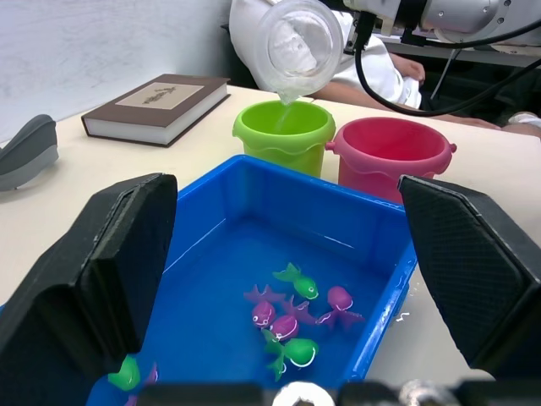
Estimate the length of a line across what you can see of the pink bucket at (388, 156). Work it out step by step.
Actual size ≈ 10.1 cm
Endpoints: (335, 139), (439, 174)
Apparent size = √((439 - 335)² + (174 - 139)²) = 110 px
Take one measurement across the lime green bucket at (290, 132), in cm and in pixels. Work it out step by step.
Actual size ≈ 9.7 cm
Endpoints: (238, 115), (324, 144)
Apparent size = √((324 - 238)² + (144 - 115)²) = 91 px
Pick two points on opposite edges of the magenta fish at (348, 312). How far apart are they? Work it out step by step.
Actual size ≈ 2.4 cm
Endpoints: (332, 306), (363, 318)
Apparent size = √((363 - 332)² + (318 - 306)²) = 33 px
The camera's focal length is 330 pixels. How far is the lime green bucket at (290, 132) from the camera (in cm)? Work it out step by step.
Distance = focal length × actual size / apparent size = 330 × 9.7 / 91 = 35.2 cm
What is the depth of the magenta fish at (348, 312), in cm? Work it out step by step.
Distance = focal length × actual size / apparent size = 330 × 2.4 / 33 = 24.0 cm
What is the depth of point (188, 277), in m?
0.29
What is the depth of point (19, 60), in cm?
55.5
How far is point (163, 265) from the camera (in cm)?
8.5
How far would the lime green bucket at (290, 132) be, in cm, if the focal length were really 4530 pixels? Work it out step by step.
Distance = focal length × actual size / apparent size = 4530 × 9.7 / 91 = 482.9 cm
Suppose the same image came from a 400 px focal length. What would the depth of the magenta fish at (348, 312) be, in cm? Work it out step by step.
Distance = focal length × actual size / apparent size = 400 × 2.4 / 33 = 29.1 cm
